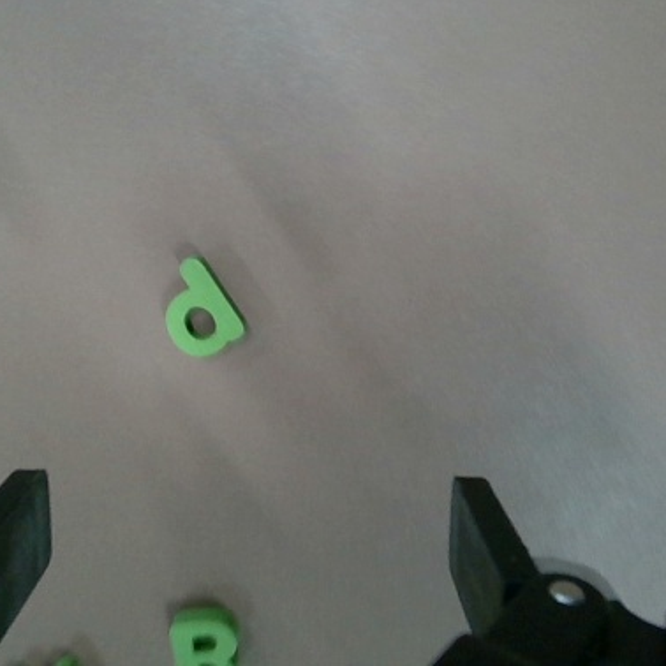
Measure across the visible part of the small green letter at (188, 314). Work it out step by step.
Actual span ~ 2.5 cm
Edges: (167, 329), (225, 291)
Span in the image = sqrt((225 - 167)**2 + (329 - 291)**2) = 69 px
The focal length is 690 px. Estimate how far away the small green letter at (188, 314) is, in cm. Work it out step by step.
Depth = focal length * actual span / span in the image = 690 * 2.5 / 69 = 25.0 cm
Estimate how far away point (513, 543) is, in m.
0.121
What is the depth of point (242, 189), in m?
0.239
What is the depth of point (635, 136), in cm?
22.6
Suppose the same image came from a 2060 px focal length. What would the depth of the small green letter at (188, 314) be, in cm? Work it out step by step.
Depth = focal length * actual span / span in the image = 2060 * 2.5 / 69 = 74.6 cm
